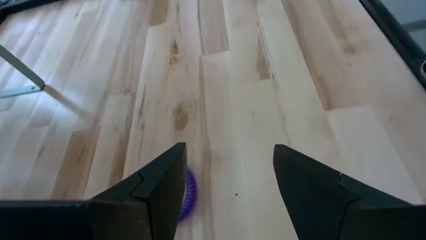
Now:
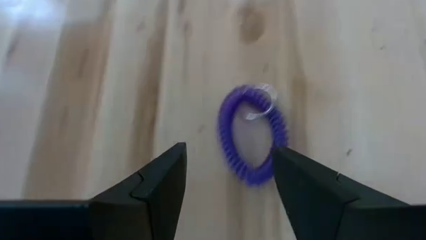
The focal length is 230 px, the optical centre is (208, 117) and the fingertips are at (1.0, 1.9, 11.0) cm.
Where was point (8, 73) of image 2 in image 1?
[36, 168]
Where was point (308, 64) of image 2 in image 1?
[213, 141]
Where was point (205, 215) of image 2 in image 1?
out of view
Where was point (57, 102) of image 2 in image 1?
[62, 183]
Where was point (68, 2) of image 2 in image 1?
[76, 119]
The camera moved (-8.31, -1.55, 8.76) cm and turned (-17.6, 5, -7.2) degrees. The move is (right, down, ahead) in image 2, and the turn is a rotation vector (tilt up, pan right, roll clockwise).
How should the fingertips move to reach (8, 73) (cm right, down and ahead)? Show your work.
In image 1: (36, 168)
Lens distortion: small
Without the rotation = (36, 168) rotated by (17.6, -5, 7.2) degrees = (3, 73)
Parallax in x = 3 - 8 = -5 px, too small to triangulate
Depth ≈ 17.9 cm
Right of the camera ≈ -15.9 cm
Down from the camera ≈ -3.5 cm
Offset = (right, down, depth) - fingertips = (-15.9, -3.5, 17.9) - (1.0, 1.9, 11.0) = (-16.9, -5.4, 6.9) cm
Between the fingers? no
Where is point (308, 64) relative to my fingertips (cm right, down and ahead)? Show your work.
In image 1: (213, 141)
Lens distortion: small
Without the rotation = (213, 141) rotated by (17.6, -5, 7.2) degrees = (194, 69)
Parallax in x = 194 - 308 = -114 px
Pixels from centre = 194 - 208 = -14 px
Depth = (focal length × move right - pixels from centre × move ahead) / parallax = (230 × (-8.31) - (-14) × 8.76) / (-114) = (-1911.3 - (-122.64)) / (-114) = -1788.66 / (-114) = 15.7 cm
Right of the camera = (x - centre x) × depth / focal length = (308 - 208) × 15.7 / 230 = 6.8 cm
Down from the camera = (y - centre y) × depth / focal length = (64 - 117) × 15.7 / 230 = -3.6 cm
Offset = (right, down, depth) - fingertips = (6.8, -3.6, 15.7) - (1.0, 1.9, 11.0) = (5.8, -5.5, 4.7) cm
Between the fingers? no
